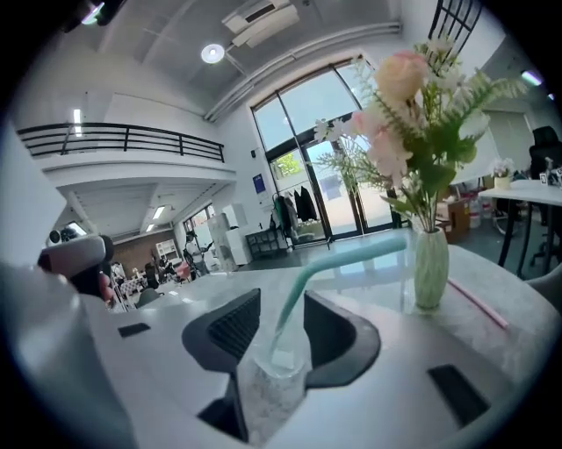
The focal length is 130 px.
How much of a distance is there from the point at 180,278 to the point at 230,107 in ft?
19.996

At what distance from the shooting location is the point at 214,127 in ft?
11.242

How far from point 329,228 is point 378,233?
3.625 feet

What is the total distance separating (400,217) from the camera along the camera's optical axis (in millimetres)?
2278

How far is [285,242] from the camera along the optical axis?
10.493 ft

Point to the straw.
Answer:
[351, 255]

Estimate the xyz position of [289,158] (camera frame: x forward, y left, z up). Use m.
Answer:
(3.065, -0.153, 1.641)

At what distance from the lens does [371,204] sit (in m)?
2.547

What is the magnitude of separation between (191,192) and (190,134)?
1.754 metres

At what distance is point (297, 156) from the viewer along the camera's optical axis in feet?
9.777

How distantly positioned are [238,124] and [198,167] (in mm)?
1772

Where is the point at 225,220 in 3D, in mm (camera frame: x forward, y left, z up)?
(3590, 1647, 116)

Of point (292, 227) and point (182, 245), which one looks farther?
point (182, 245)

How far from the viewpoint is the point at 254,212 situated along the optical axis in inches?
136.33

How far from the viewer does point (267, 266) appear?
9.083 feet

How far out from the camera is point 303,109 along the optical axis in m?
2.672

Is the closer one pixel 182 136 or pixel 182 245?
pixel 182 136

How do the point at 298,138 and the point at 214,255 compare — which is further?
the point at 214,255
